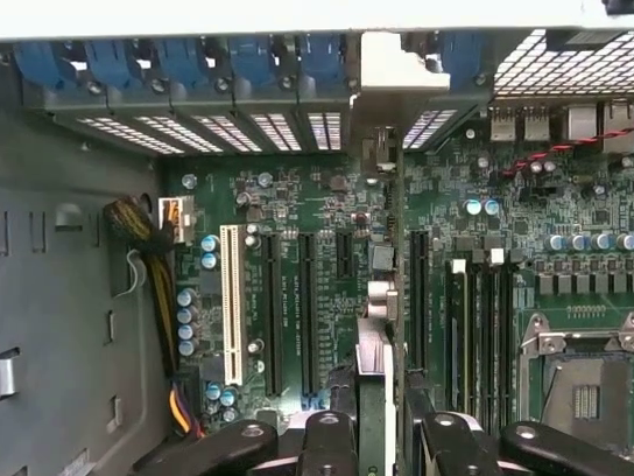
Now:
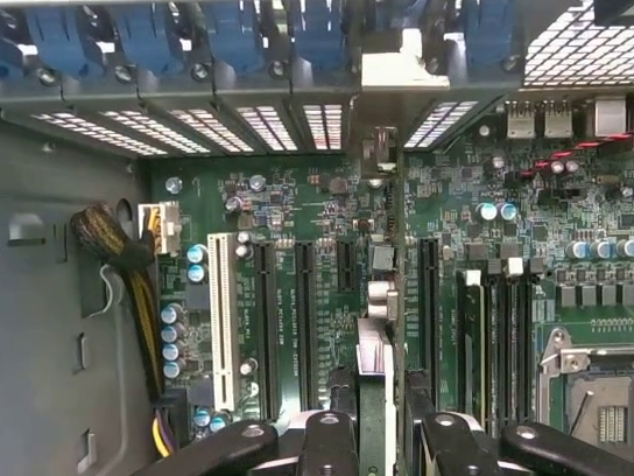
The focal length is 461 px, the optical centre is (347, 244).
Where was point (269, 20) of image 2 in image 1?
[280, 42]
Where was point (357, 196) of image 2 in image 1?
[355, 192]
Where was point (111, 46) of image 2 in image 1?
[148, 63]
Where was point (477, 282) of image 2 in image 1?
[462, 270]
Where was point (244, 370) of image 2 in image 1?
[251, 349]
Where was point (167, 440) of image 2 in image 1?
[182, 409]
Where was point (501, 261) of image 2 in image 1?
[485, 252]
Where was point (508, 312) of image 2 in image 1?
[491, 298]
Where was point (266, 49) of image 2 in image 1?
[277, 66]
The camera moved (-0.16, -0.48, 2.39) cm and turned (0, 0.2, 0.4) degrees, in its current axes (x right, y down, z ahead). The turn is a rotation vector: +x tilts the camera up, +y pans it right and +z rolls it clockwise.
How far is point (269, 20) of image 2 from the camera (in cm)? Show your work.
Same point in image 1: (280, 42)
Lens distortion: small
Without the rotation = (280, 42) rotated by (0, -0.2, -0.4) degrees = (277, 42)
Shift in y = 42 - 20 = 22 px
Pixels from centre = 42 - 244 = -202 px
Depth = (focal length * move down - pixels from centre * move ahead) / shift = (461 * (-0.48) - (-202) * 2.39) / 22 = (-221.28 - (-482.78)) / 22 = 261.5 / 22 = 11.9 cm
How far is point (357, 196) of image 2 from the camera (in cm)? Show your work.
Same point in image 1: (355, 192)
Lens distortion: small
Without the rotation = (355, 192) rotated by (0, -0.2, -0.4) degrees = (353, 192)
Shift in x = 353 - 357 = -4 px, too small to triangulate
Estimated depth ≈ 23.0 cm
